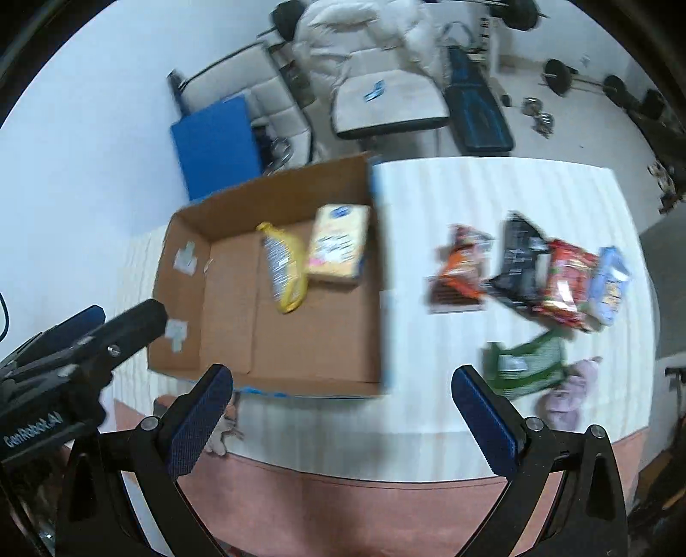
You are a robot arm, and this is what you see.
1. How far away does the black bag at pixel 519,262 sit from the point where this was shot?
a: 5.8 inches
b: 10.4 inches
b
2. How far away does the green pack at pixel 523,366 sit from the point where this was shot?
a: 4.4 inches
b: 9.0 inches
b
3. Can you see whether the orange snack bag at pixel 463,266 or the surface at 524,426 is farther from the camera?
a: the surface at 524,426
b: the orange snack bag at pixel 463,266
b
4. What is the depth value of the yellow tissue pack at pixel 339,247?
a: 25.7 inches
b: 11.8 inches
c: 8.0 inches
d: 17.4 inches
b
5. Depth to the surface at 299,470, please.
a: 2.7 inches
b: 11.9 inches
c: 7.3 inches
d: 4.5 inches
b
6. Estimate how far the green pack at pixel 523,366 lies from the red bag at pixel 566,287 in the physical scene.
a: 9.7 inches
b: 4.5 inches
b
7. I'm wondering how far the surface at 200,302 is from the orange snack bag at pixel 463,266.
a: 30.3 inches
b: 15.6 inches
b
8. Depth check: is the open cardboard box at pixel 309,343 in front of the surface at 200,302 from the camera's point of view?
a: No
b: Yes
b
